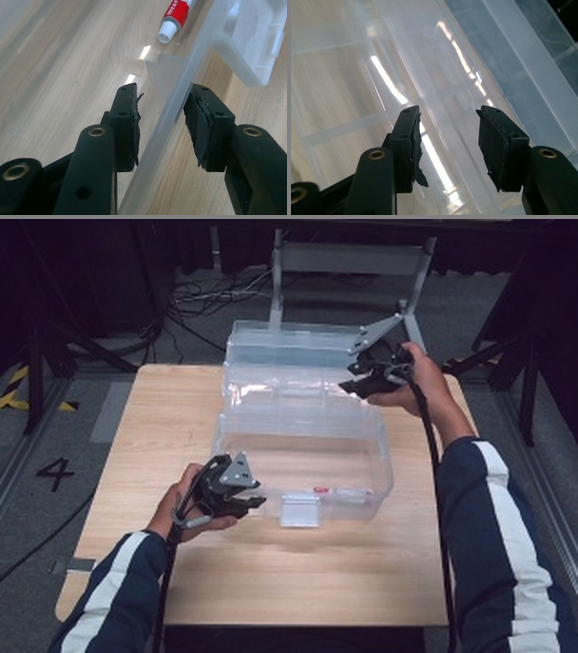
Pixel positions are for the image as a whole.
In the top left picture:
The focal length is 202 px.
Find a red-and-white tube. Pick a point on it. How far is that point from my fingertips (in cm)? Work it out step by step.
Where the fingertips would meet: at (165, 106), depth ≈ 11.2 cm
Red-and-white tube: at (176, 13), depth ≈ 19.1 cm
Forward = object depth − fingertip depth = 19.1 − 11.2 = 7.9 cm
Right of the fingertips ≈ 1.8 cm
Down from the fingertips ≈ -8.7 cm
Distance = √(forward² + right² + down²) = √(7.9² + 1.8² + (-8.7)²) = 11.9 cm
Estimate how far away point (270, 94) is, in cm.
17.0
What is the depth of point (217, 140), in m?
0.078
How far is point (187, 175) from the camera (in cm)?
15.6
